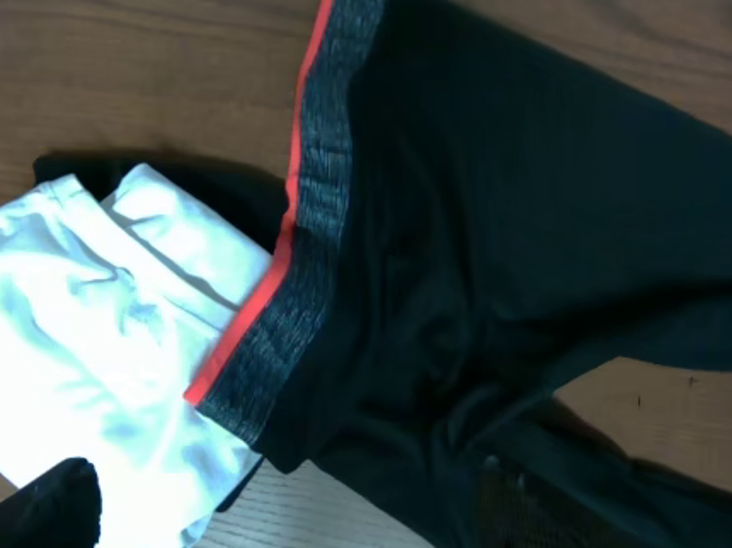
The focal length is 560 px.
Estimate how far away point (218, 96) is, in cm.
40.8
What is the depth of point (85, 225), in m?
0.336
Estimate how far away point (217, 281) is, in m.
0.329
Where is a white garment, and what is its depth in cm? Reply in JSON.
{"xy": [63, 342], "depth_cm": 32.5}
